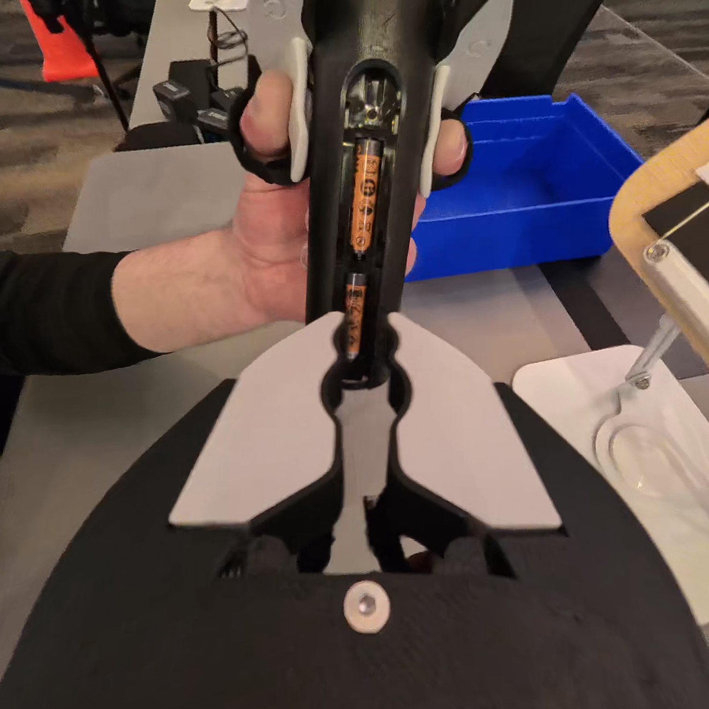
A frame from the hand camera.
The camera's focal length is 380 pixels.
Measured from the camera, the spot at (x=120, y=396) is 37.7 centimeters away.
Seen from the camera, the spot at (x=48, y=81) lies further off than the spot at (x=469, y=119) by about 173.7 centimeters.
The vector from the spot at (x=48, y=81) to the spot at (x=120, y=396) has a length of 291.2 centimeters.
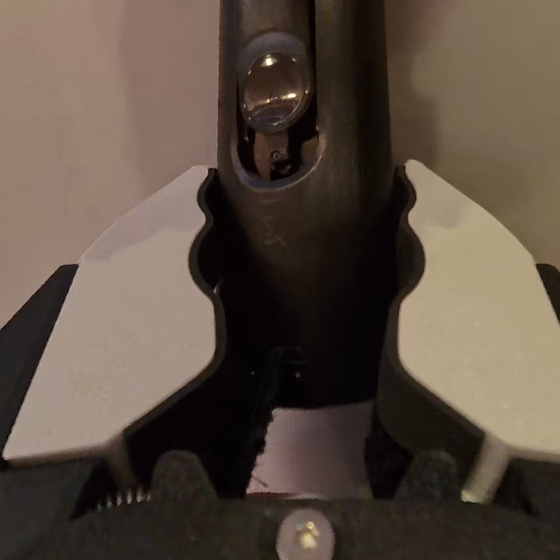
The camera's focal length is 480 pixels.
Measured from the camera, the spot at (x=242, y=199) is 10.6 centimeters away.
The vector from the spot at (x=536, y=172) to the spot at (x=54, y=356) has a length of 12.8 centimeters.
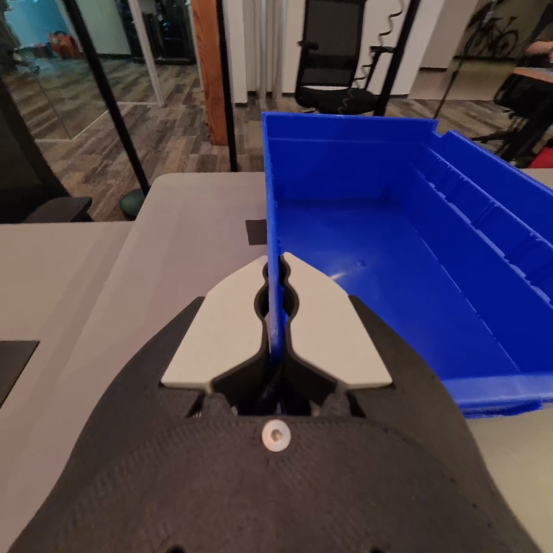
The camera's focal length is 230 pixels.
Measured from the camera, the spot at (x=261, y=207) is 32.6 centimeters away.
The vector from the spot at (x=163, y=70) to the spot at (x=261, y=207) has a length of 618.8 centimeters.
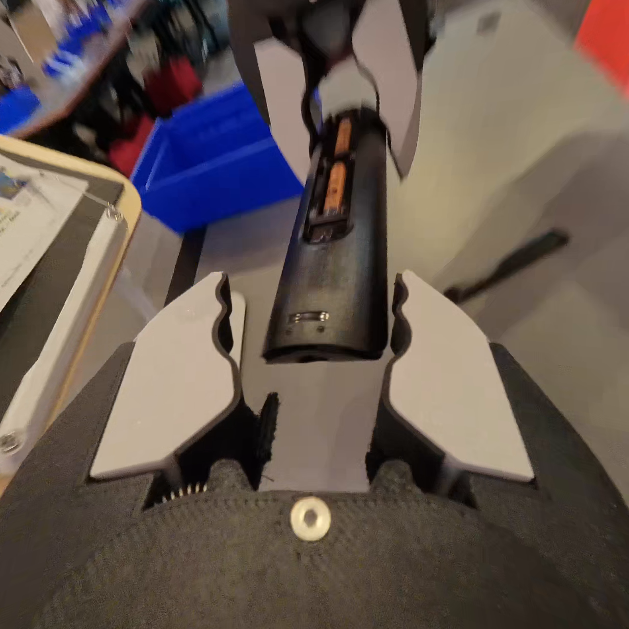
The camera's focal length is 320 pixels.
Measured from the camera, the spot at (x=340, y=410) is 31.0 centimeters away.
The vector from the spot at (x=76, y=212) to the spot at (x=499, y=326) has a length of 39.8 centimeters.
